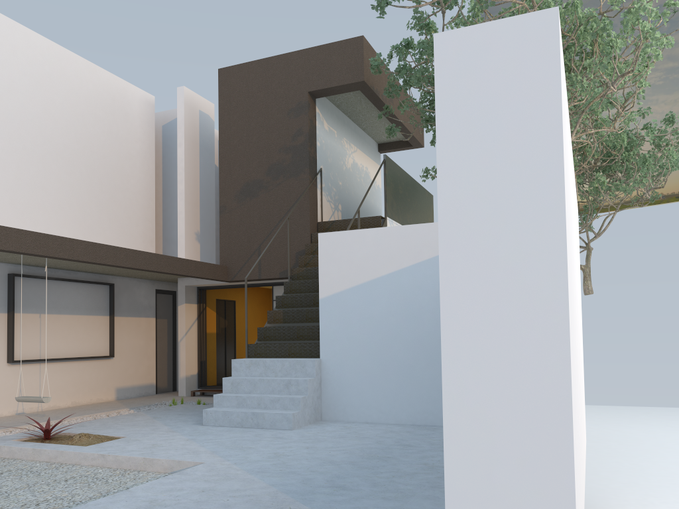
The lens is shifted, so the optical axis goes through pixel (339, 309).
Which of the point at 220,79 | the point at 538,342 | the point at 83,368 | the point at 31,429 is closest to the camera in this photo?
the point at 538,342

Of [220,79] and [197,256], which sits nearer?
[220,79]

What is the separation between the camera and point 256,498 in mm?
3654

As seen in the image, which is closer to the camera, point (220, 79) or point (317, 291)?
point (317, 291)

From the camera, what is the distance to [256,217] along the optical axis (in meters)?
9.90

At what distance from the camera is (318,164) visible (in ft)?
32.5

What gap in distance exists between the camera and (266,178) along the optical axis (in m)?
9.85

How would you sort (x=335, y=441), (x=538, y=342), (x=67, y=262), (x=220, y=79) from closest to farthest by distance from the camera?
(x=538, y=342), (x=335, y=441), (x=67, y=262), (x=220, y=79)

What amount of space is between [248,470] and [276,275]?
18.4 ft

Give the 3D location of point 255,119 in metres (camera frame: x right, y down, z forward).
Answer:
(-1.43, -3.24, 9.98)

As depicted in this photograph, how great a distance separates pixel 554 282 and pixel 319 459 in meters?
3.04

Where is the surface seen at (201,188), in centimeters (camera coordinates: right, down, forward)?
(-268, -236, 1140)

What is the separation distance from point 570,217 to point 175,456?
12.1 feet

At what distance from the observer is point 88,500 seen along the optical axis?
4087 millimetres

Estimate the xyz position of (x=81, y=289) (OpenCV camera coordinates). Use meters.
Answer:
(-4.23, -0.34, 9.62)

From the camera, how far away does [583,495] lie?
3.69 meters

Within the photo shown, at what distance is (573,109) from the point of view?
1140 cm

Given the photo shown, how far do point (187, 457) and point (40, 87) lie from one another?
7053mm

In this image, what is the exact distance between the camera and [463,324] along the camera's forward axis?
2331 mm

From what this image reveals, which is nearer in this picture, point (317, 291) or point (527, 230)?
point (527, 230)

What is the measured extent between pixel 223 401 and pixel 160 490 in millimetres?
2987

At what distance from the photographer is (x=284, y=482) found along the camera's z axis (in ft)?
13.3

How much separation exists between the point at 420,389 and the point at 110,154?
7.22m
